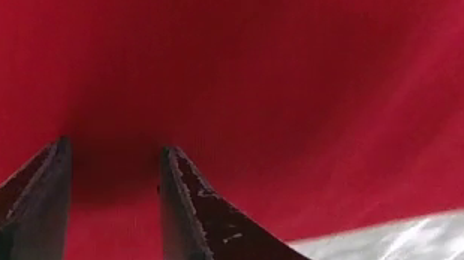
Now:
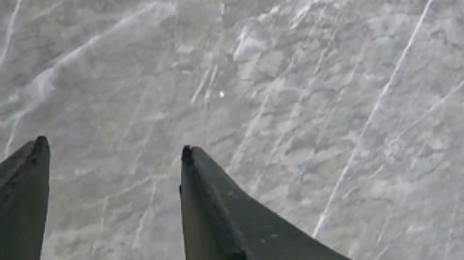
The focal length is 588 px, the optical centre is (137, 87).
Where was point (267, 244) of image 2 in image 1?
on the gripper
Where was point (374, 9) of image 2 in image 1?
out of view
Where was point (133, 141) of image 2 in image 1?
hidden
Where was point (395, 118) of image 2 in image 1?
out of view
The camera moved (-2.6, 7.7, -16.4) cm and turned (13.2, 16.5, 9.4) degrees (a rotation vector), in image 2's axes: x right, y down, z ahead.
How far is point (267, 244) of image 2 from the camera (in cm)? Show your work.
Match in image 1: it moves with the camera, so can't triangulate
Depth by eye ≈ 8.4 cm
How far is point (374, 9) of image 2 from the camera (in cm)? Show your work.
Match in image 1: out of view, so can't triangulate
Depth by eye ≈ 42.5 cm
